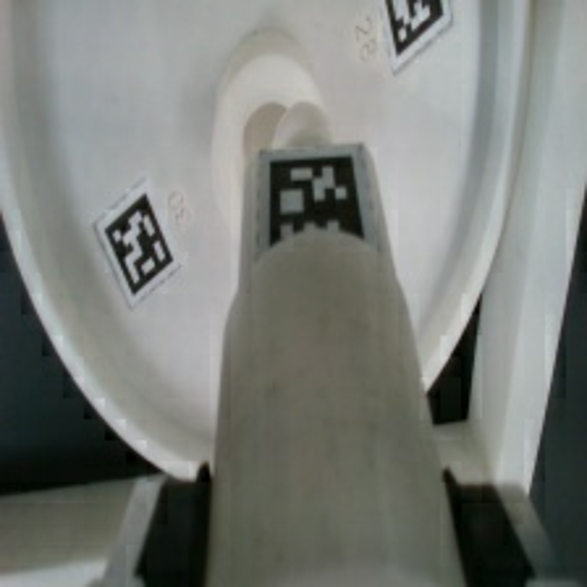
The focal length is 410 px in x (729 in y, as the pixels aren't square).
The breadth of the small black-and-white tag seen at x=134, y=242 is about one inch.
